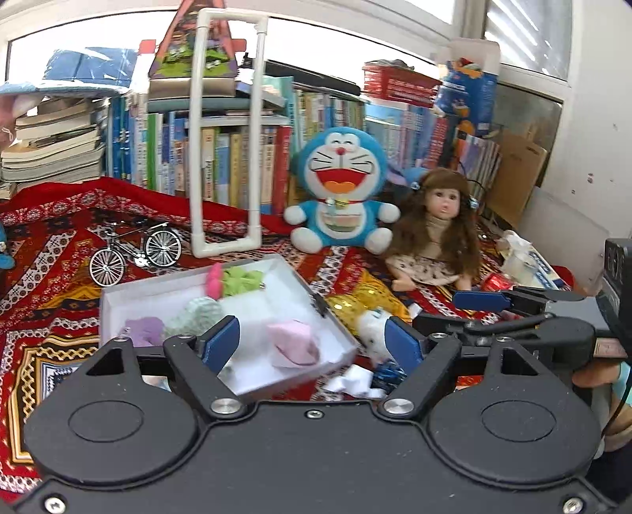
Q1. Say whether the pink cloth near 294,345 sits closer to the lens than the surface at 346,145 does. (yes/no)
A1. Yes.

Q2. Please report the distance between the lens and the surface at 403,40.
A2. Approximately 0.706 metres.

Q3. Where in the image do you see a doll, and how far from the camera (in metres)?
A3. 433,230, 0.531 metres

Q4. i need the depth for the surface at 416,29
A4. Approximately 0.685 metres.

